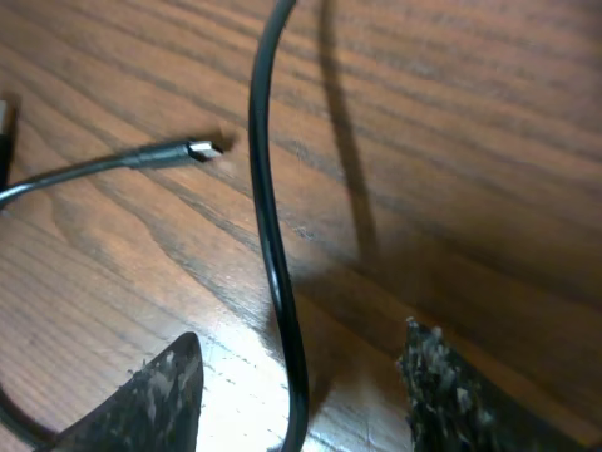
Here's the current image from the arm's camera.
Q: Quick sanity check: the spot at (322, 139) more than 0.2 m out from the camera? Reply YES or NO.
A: NO.
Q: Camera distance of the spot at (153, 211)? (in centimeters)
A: 13.2 cm.
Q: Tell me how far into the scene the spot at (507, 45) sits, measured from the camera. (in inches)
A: 4.1 in.
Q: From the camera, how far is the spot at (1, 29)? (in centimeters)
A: 15.9 cm.
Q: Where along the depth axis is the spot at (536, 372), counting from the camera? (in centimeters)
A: 9.8 cm.
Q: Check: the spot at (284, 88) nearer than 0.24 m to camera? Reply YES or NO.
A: YES.
